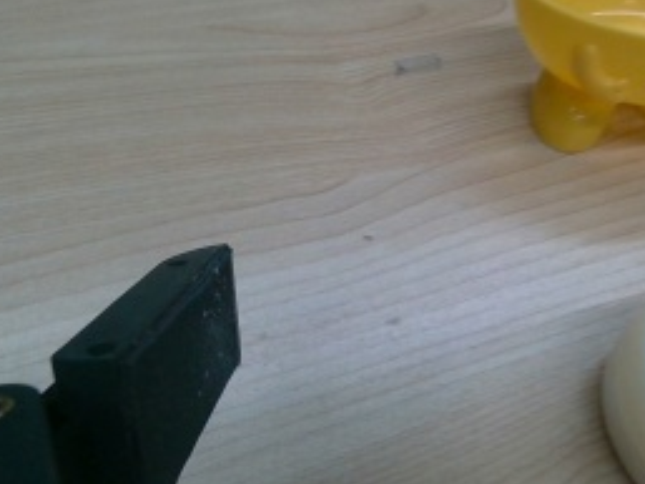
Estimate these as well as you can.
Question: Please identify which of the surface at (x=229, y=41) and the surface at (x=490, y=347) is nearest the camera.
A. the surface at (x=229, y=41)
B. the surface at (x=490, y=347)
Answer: B

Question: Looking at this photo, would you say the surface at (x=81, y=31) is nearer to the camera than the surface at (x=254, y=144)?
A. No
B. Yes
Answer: A

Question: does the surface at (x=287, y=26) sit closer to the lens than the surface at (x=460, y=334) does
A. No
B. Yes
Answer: A

